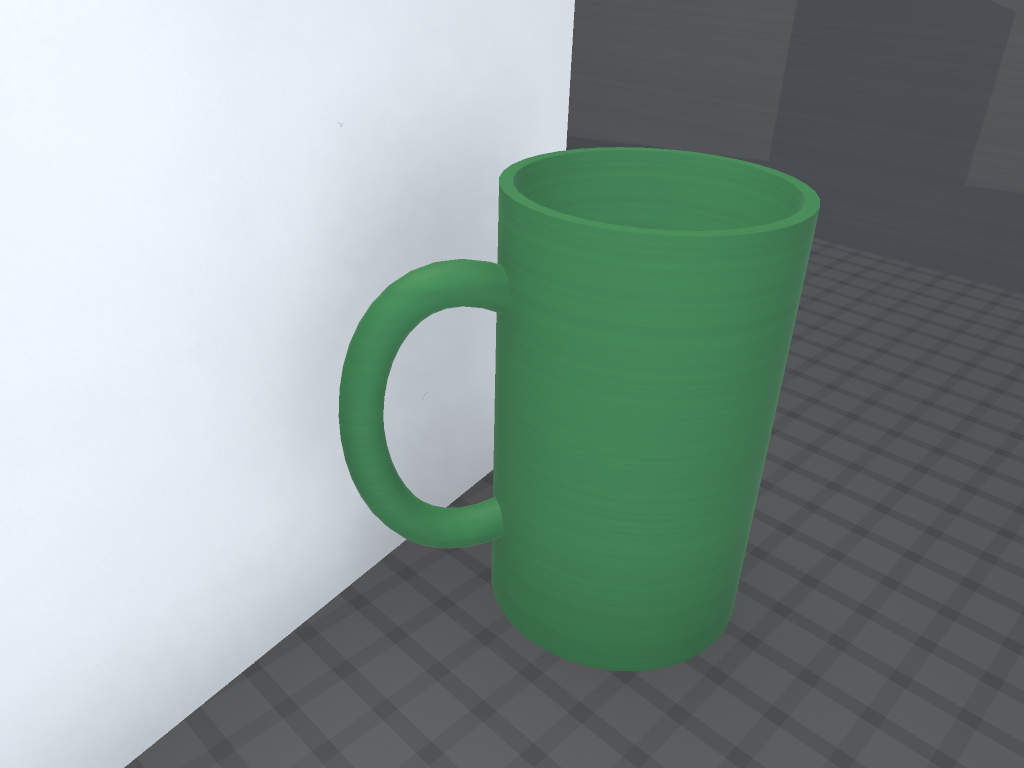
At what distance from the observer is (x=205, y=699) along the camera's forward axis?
18.7cm

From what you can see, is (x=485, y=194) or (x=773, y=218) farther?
(x=485, y=194)

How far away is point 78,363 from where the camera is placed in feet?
0.448

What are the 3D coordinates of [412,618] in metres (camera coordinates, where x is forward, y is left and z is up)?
(0.211, 0.026, -0.061)

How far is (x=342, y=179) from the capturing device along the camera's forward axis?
0.174 m

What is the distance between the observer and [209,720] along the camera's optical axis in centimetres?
18.3

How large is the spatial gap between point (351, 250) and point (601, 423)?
6.8 centimetres

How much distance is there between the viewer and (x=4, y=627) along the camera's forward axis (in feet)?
0.457

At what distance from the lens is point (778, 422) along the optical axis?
301 mm

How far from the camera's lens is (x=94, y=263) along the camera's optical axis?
0.438 feet

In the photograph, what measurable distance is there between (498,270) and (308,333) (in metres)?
0.045

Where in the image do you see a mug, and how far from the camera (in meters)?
(609,392), 0.162 meters

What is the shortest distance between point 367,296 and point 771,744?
0.136 m

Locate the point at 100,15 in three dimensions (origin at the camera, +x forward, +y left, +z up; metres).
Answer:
(0.123, 0.062, 0.055)

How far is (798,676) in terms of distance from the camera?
0.198 meters

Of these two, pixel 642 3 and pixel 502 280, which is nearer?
pixel 502 280

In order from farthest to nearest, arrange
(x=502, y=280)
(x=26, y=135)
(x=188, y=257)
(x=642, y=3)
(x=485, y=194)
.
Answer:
1. (x=642, y=3)
2. (x=485, y=194)
3. (x=502, y=280)
4. (x=188, y=257)
5. (x=26, y=135)

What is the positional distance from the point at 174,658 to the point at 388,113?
12.7cm
